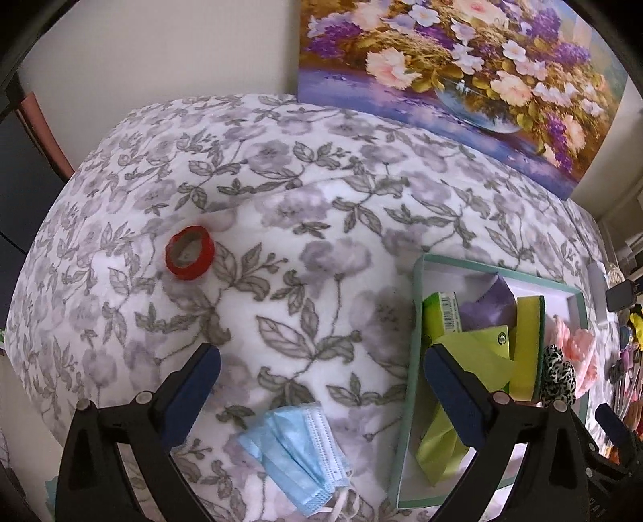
the surface at column 187, row 119 to the red tape roll @ column 191, row 258 straight line (cm) = 33.0
the surface at column 266, row 134 depth value (cm) = 32.4
deeper of the light blue face mask @ column 293, row 453 and the red tape roll @ column 191, row 258 = red tape roll
relative depth the surface at column 187, row 119 wrt the surface at column 193, row 437 (cm) = 18.6
which farther the surface at column 328, row 397 vs the surface at column 158, row 242 = surface at column 158, row 242
Euclidean distance the light blue face mask @ column 293, row 453 to the surface at column 158, row 242 (cm) = 25.4
camera distance difference the surface at column 153, row 190 vs the surface at column 251, row 457 (cm) = 11.4
the surface at column 193, row 437 ↔ the surface at column 266, row 134 distance (cm) = 39.7
